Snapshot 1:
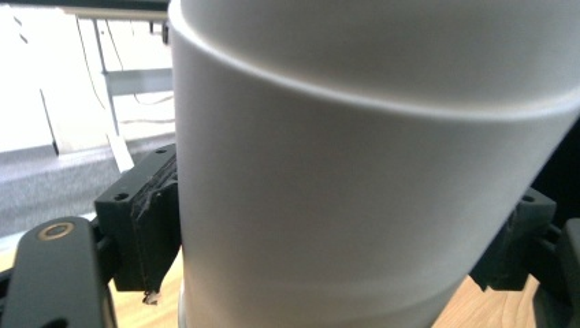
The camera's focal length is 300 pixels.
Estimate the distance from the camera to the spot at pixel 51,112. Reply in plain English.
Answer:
It's roughly 1.78 m from the lens.
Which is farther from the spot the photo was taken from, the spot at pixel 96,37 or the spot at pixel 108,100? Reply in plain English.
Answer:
The spot at pixel 108,100 sits farther back.
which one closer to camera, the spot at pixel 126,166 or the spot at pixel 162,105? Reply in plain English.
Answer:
Looks like the spot at pixel 126,166.
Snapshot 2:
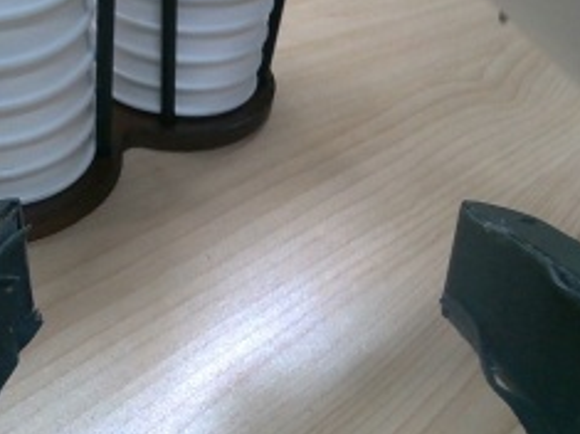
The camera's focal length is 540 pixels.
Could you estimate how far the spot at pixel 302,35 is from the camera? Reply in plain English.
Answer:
Depth: 0.37 m.
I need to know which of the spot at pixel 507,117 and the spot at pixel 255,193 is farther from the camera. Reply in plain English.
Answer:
The more distant is the spot at pixel 507,117.
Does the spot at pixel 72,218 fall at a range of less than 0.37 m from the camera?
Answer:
yep
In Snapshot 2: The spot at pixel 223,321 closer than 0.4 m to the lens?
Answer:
yep
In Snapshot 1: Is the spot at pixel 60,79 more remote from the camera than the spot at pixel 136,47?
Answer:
yep
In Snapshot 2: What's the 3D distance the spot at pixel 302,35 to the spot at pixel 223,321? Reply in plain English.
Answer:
Around 0.24 m, point to point.
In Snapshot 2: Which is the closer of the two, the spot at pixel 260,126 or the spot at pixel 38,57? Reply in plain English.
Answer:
The spot at pixel 38,57 is nearer.
